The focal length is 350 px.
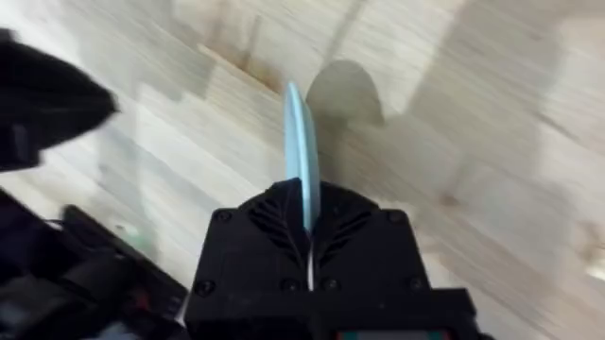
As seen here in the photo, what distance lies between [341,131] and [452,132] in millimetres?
81

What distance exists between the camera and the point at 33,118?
0.579 feet

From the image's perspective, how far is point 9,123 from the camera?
16.4 centimetres

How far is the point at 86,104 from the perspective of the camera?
8.25 inches

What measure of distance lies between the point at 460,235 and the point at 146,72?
0.310 m

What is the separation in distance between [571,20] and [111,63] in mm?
365

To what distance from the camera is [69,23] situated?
330 millimetres

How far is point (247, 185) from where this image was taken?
0.332 m

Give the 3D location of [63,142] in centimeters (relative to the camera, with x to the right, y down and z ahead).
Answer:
(-14.2, -1.3, 20.1)

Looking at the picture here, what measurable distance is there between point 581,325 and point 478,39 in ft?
0.785

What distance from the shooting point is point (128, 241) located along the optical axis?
43.7cm

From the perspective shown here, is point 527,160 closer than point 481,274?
Yes

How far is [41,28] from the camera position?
34.7cm

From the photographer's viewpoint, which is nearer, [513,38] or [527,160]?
[513,38]

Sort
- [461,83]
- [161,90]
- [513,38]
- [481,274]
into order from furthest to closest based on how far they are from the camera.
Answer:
[161,90] > [481,274] > [461,83] > [513,38]

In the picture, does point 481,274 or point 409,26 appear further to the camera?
point 481,274

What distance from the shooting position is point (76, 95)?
213 millimetres

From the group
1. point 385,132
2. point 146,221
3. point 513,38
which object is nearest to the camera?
point 513,38

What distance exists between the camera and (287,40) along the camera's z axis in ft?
0.854

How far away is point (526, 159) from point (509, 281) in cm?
10.8

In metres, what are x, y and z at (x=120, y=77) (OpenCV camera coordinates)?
(-0.181, -0.085, 0.335)

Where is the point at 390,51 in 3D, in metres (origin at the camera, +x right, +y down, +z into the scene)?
(0.058, -0.078, 0.238)

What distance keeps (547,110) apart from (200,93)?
264 millimetres
